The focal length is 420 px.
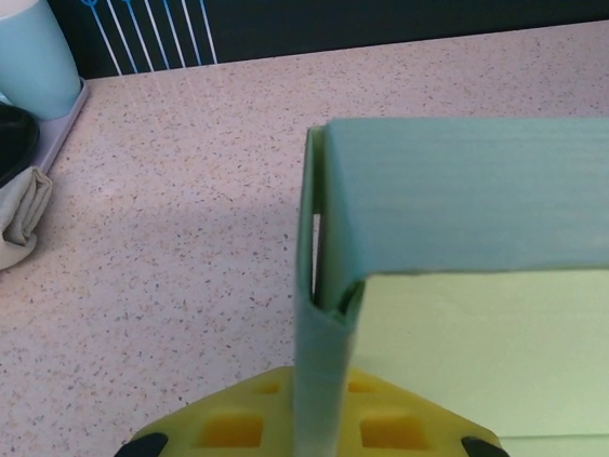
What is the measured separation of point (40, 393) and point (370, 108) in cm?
35.4

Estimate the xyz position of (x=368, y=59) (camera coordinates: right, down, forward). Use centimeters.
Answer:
(7.2, -18.9, 47.4)

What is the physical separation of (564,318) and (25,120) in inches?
18.59

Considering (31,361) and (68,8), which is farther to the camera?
(68,8)

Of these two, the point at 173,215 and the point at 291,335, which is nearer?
the point at 291,335

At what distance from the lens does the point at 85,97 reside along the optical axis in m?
0.457

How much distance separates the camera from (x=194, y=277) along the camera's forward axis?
11.88 inches

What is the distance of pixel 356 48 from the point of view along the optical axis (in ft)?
1.624

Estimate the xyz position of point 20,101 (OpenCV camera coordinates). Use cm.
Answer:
(-27.8, -12.4, 41.1)

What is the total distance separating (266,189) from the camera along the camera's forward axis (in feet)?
1.159

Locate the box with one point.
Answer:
(320, 333)

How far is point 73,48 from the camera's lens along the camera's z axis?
0.460 m

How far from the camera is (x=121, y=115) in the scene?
1.434ft

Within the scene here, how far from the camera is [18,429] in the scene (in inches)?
9.50

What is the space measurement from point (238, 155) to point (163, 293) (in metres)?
0.148

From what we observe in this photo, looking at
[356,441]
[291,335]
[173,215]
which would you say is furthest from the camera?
[173,215]

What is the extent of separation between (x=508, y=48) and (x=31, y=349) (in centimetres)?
53.6

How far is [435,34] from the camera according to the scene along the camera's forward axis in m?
0.493

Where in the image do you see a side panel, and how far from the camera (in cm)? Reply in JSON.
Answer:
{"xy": [481, 193], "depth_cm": 6.7}
